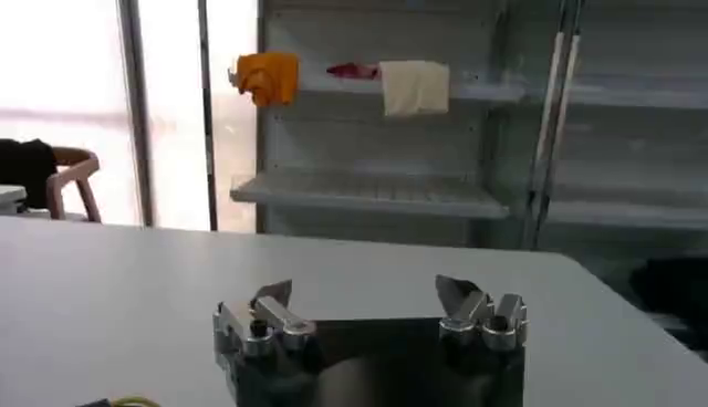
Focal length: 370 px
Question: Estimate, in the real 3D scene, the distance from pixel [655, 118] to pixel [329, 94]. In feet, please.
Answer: 4.2

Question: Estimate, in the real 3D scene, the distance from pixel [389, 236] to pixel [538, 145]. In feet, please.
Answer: 2.4

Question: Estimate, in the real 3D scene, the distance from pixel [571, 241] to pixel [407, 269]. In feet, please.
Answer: 4.2

